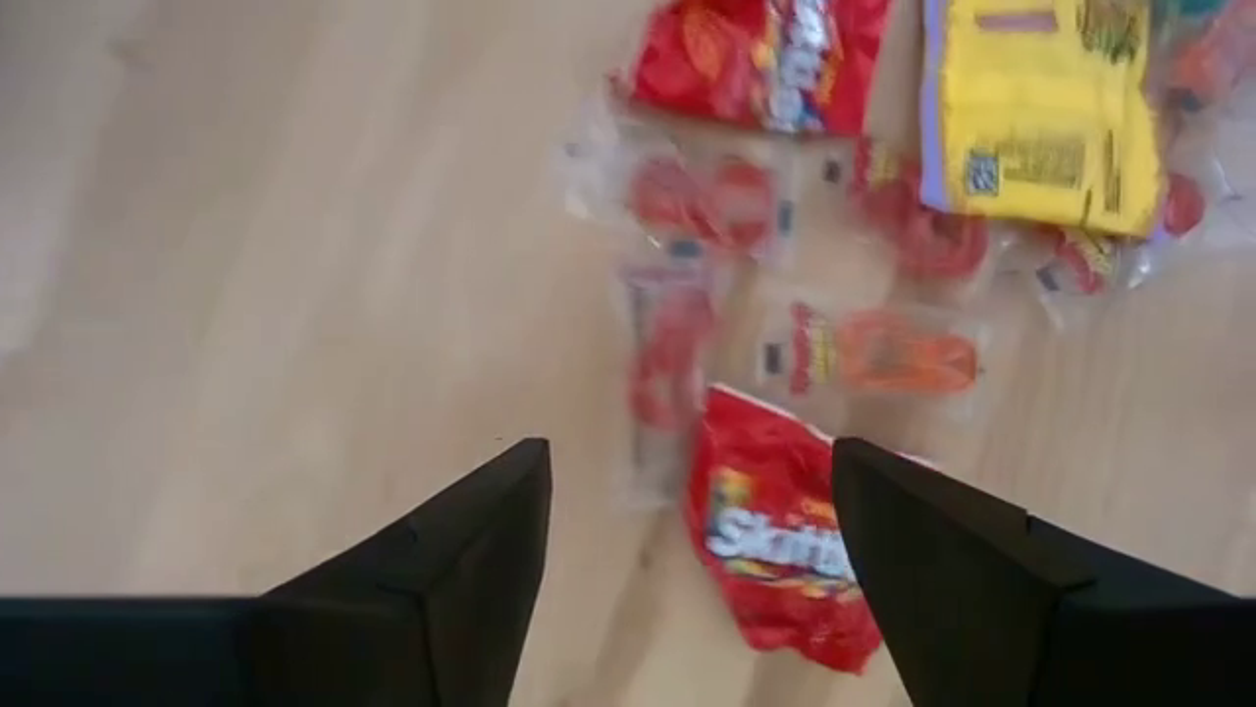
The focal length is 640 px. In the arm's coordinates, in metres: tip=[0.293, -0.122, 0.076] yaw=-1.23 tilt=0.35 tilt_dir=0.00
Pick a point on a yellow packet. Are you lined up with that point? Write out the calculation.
Yellow packet: at (1041, 150)
Spot straight below the gripper: (633, 417)
Offset right in the picture ~ 0.120 m
Offset up in the picture ~ 0.079 m
Picture right, in the arm's axes = (cos(yaw), sin(yaw)) = (cos(-1.23), sin(-1.23)) = (0.334, -0.942)
Picture up, in the arm's axes = (-sin(yaw), cos(yaw)) = (0.942, 0.334)
Move = offset right * picture right + offset up * picture up = 0.120 * (0.334, -0.942) + 0.079 * (0.942, 0.334) = (0.114, -0.087) m
New position = tip + move = (0.293, -0.122) + (0.114, -0.087) = (0.407, -0.209) m
Distance to move = sqrt(0.114**2 + (-0.087)**2) = 0.143 m
Lined up (within 0.02 m)? 0.143 >= 0.02, so no
